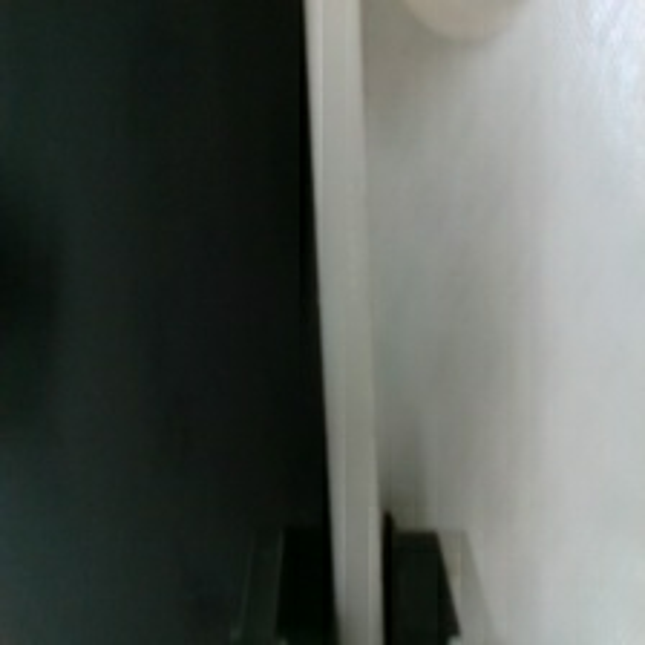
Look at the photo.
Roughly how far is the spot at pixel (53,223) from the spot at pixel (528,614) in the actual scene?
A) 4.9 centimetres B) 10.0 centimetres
B) 10.0 centimetres
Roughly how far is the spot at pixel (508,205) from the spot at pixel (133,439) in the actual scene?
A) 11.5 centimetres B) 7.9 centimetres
B) 7.9 centimetres
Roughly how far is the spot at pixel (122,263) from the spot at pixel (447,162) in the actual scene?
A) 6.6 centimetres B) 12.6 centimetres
A) 6.6 centimetres
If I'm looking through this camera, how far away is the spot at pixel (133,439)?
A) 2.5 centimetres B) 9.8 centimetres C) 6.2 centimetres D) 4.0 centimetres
B) 9.8 centimetres
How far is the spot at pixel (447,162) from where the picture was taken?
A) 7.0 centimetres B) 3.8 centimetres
A) 7.0 centimetres
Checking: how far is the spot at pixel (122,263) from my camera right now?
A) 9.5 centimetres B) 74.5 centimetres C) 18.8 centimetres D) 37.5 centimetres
A) 9.5 centimetres
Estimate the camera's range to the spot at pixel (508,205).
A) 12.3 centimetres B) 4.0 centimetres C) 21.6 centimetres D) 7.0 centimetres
D) 7.0 centimetres
